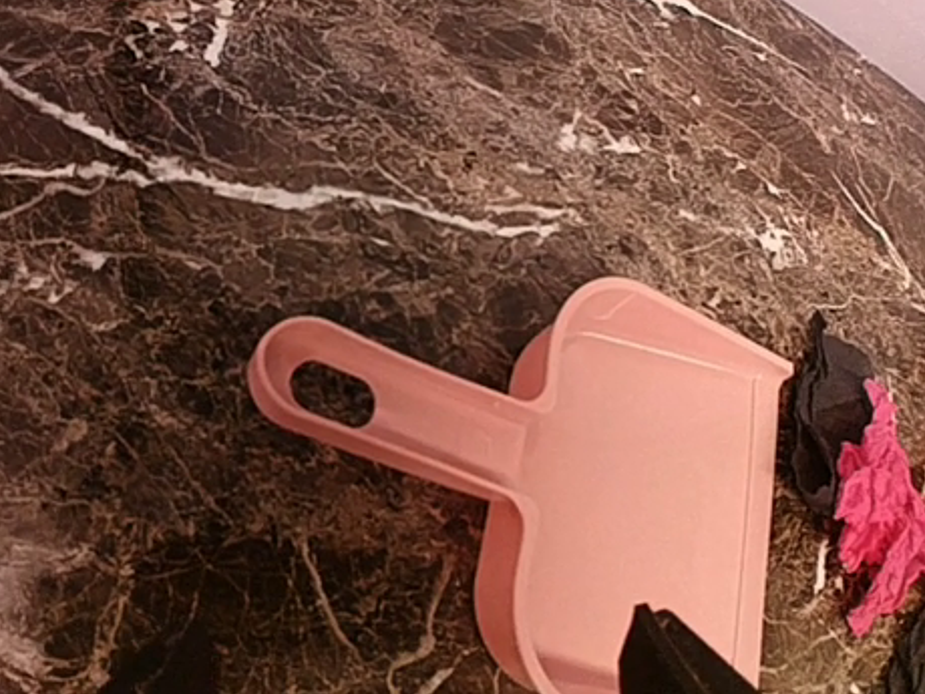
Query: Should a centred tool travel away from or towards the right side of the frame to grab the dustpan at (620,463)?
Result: towards
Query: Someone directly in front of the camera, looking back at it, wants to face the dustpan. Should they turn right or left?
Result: left
